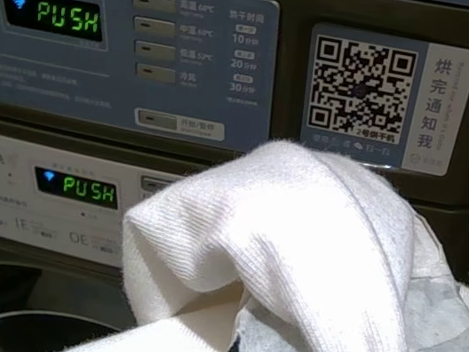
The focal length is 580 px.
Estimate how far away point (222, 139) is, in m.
0.39
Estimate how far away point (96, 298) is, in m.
0.54
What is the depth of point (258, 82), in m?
0.36
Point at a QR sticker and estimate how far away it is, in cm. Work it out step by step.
Position in the image: (362, 72)
Opposite edges: (312, 79), (410, 98)
Apparent size = √((410 − 312)² + (98 − 79)²) = 100 px
Real size ≈ 6.1 cm
Distance = focal length × real size / apparent size = 580 × 6.1 / 100 = 35.4 cm
